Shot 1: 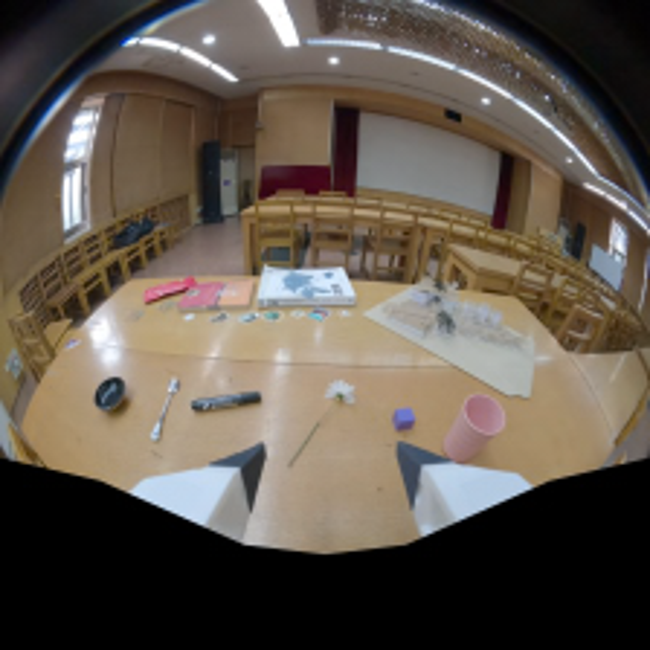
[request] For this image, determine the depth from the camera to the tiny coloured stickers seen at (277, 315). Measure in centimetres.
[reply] about 68.7 centimetres
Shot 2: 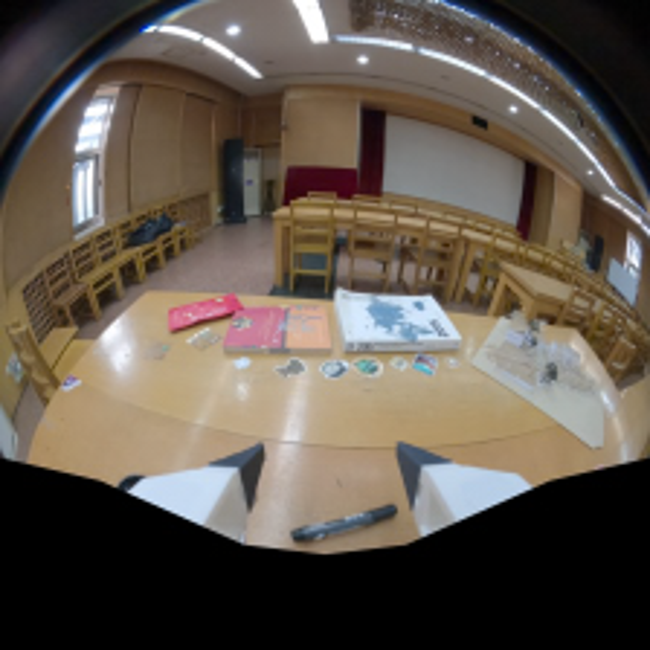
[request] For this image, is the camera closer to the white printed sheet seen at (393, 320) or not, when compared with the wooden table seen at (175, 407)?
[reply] no
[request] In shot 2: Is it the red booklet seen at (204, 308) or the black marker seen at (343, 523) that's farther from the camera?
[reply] the red booklet
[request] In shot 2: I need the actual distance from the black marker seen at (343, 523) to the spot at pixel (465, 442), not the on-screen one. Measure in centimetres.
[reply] about 24.3 centimetres
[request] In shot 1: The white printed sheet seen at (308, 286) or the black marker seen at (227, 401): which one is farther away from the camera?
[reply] the white printed sheet
